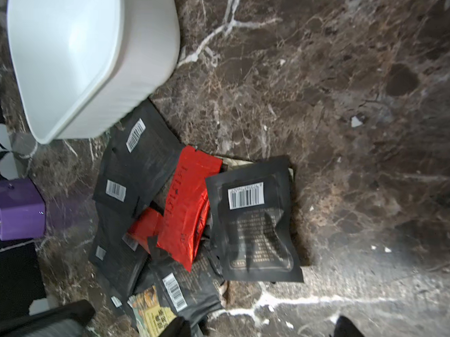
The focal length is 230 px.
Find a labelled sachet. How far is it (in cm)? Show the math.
Location: (252, 229)
Opposite edges: (245, 164), (256, 281)
Span in pixels = √((256 - 245)² + (281 - 164)²) = 118 px
Physical span ≈ 9.3 cm
Distance from the camera = focal length · physical span / span in pixels = 230 · 9.3 / 118 = 18.1 cm
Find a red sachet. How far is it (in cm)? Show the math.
Location: (187, 212)
Opposite edges: (172, 257), (203, 151)
Span in pixels = √((203 - 172)² + (257 - 151)²) = 110 px
Physical span ≈ 10.8 cm
Distance from the camera = focal length · physical span / span in pixels = 230 · 10.8 / 110 = 22.6 cm
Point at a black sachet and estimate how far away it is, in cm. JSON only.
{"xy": [138, 141], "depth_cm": 25.5}
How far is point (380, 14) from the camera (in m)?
0.130
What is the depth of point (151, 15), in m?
0.178
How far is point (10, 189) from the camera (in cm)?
47.6
